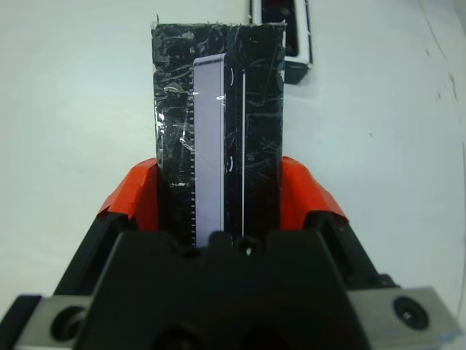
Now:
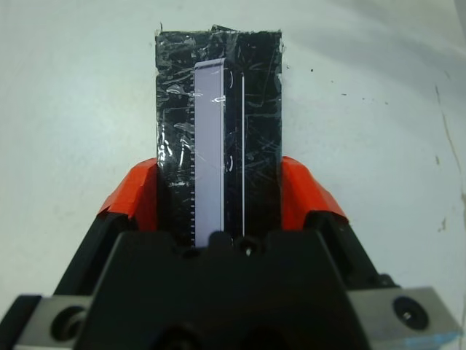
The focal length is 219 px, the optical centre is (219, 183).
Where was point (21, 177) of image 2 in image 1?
[133, 81]
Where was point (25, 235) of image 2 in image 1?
[146, 118]
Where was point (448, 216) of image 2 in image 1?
[449, 92]
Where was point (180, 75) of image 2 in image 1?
moved
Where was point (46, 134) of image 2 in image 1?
[142, 51]
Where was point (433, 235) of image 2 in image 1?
[439, 104]
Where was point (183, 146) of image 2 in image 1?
moved
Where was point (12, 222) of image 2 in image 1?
[135, 111]
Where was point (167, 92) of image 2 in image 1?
moved
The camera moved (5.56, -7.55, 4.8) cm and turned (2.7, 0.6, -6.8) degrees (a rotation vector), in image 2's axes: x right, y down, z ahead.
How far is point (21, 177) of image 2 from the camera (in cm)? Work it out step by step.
In image 1: (133, 81)
Lens distortion: small
Without the rotation = (133, 81) rotated by (-2.7, -0.6, 6.8) degrees = (144, 84)
Shift in x = 144 − 21 = 123 px
Pixels from centre = 144 − 219 = -75 px
Depth = (focal length × move right − pixels from centre × move ahead) ÷ shift = (219 × 5.56 − (-75) × 4.8) ÷ 123 = (1217.64 − (-360)) ÷ 123 = 1577.64 ÷ 123 = 12.8 cm
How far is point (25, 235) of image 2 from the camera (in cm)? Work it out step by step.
In image 1: (146, 118)
Lens distortion: small
Without the rotation = (146, 118) rotated by (-2.7, -0.6, 6.8) degrees = (152, 121)
Shift in x = 152 − 25 = 127 px
Pixels from centre = 152 − 219 = -67 px
Depth = (focal length × move right − pixels from centre × move ahead) ÷ shift = (219 × 5.56 − (-67) × 4.8) ÷ 127 = (1217.64 − (-321.6)) ÷ 127 = 1539.24 ÷ 127 = 12.1 cm
